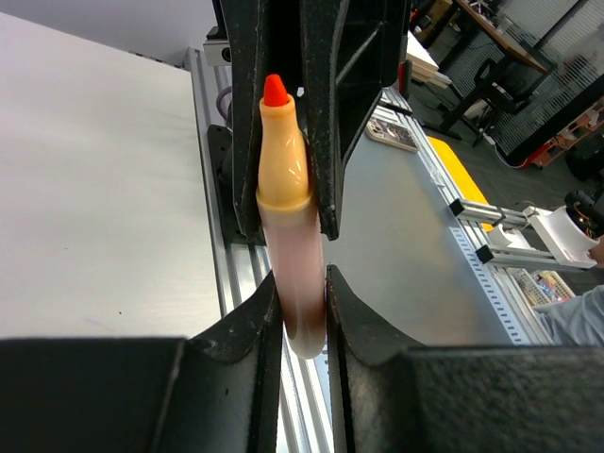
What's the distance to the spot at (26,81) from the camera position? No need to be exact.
17 inches from the camera.
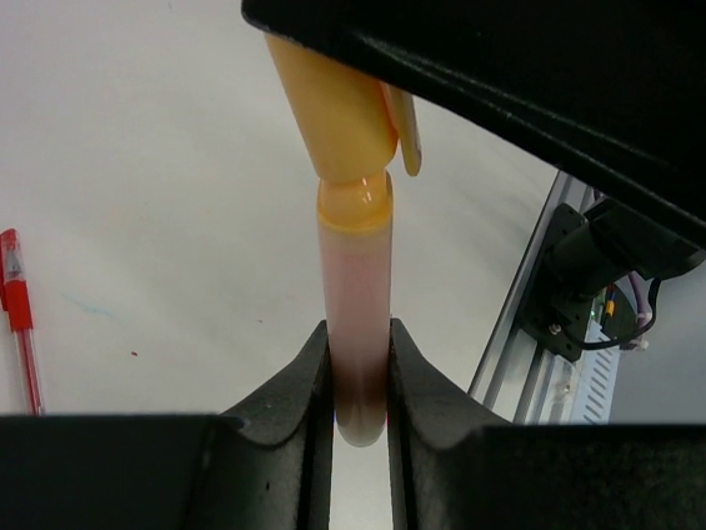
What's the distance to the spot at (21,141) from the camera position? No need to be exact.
13 inches from the camera.
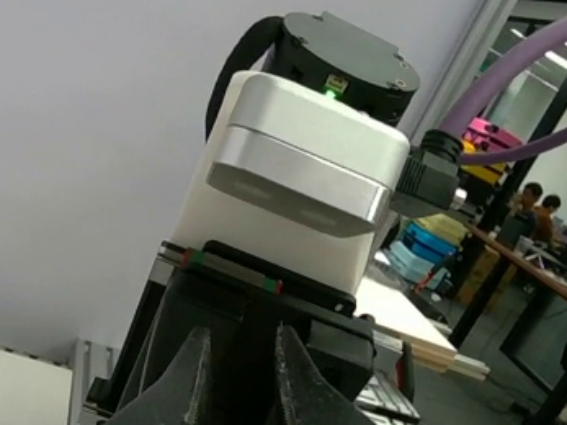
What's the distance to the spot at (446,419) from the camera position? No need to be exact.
136 inches from the camera.
